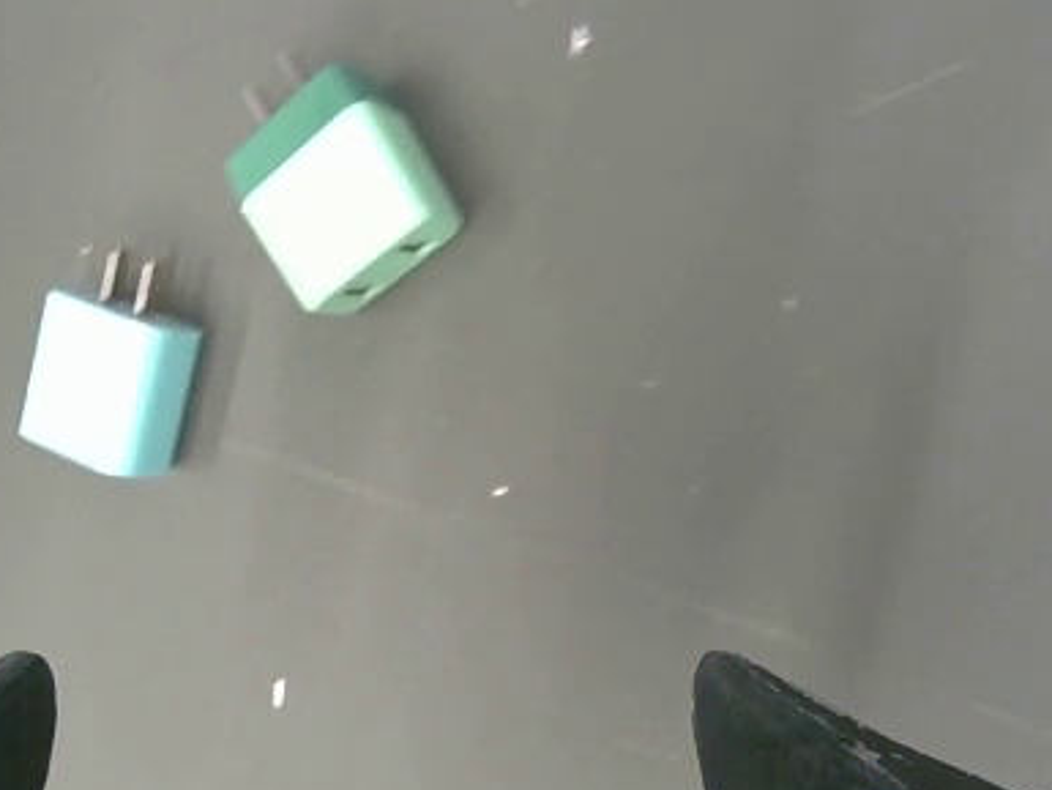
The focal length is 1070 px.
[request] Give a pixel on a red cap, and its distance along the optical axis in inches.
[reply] no red cap in this image
[request] Can you see a green plug adapter? Return a boolean.
[reply] true
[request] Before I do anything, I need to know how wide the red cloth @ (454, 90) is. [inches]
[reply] can't see any red cloth
